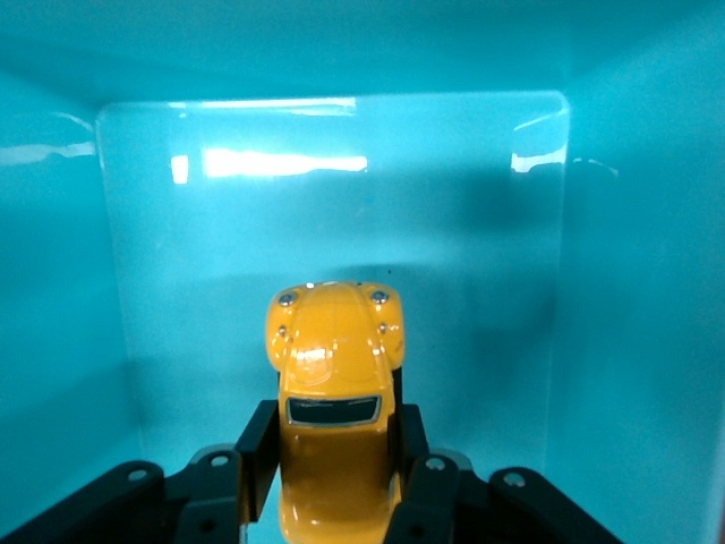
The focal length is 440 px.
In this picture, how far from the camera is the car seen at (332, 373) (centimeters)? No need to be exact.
14 centimeters
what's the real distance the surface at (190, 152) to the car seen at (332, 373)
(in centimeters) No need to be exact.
13 centimeters
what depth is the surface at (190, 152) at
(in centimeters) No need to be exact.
21 centimeters
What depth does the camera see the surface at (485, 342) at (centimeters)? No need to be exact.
22 centimeters
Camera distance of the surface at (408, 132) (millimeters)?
203 millimeters
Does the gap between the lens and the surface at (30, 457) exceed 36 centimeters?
no
